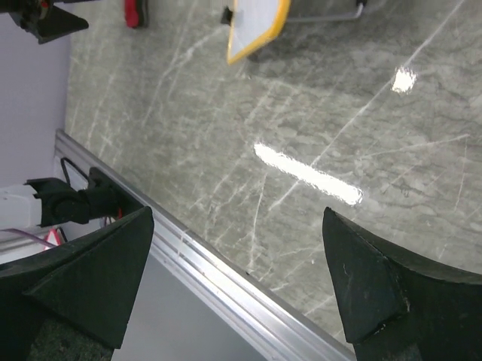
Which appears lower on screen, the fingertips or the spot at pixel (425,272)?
The spot at pixel (425,272).

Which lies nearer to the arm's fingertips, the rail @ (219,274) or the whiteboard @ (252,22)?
The whiteboard.

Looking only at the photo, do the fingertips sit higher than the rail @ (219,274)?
Yes.

